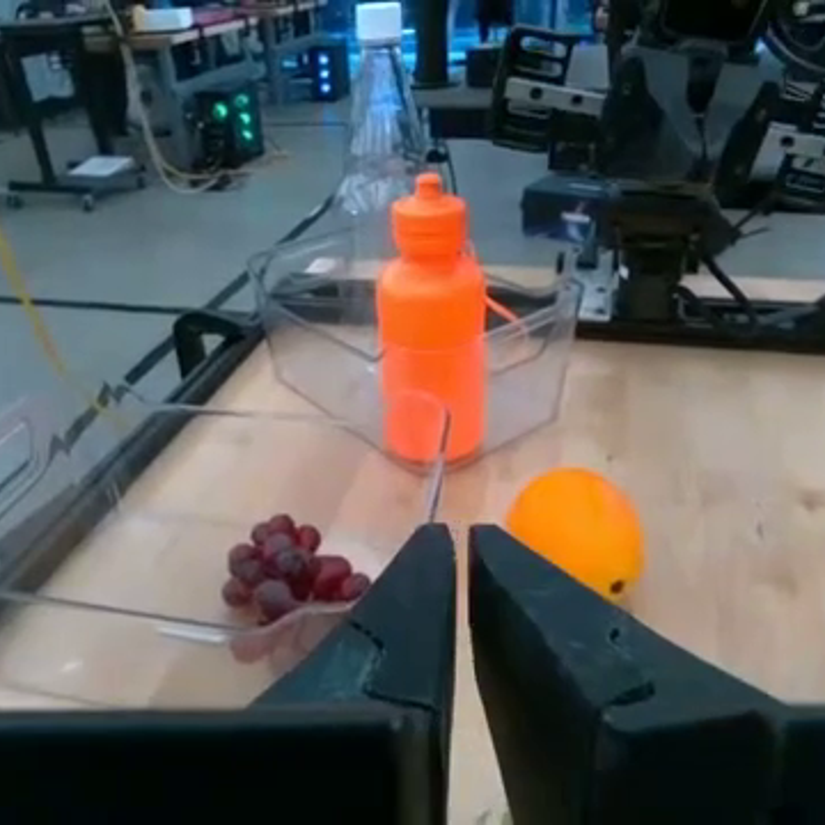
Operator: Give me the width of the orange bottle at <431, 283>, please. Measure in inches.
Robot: about 2.7 inches
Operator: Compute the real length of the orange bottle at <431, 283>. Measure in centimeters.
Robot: about 18.7 centimeters
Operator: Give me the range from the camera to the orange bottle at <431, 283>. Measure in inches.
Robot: about 18.1 inches
